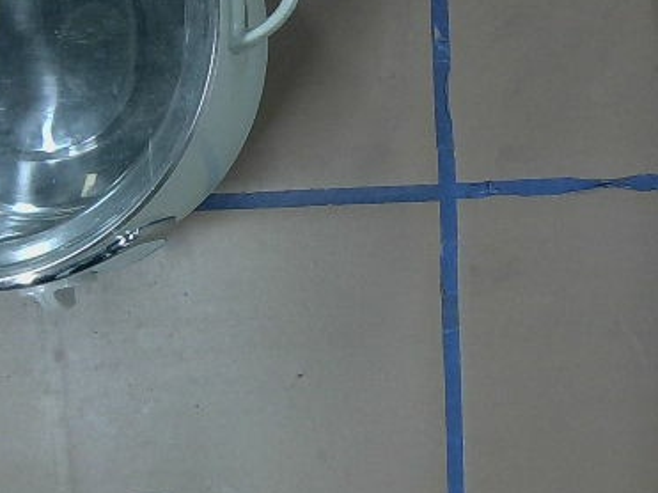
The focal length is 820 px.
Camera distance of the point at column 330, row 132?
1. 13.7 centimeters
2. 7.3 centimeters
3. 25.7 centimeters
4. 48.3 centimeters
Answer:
4. 48.3 centimeters
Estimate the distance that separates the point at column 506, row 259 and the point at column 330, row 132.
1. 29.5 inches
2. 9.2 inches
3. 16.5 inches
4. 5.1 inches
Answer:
4. 5.1 inches
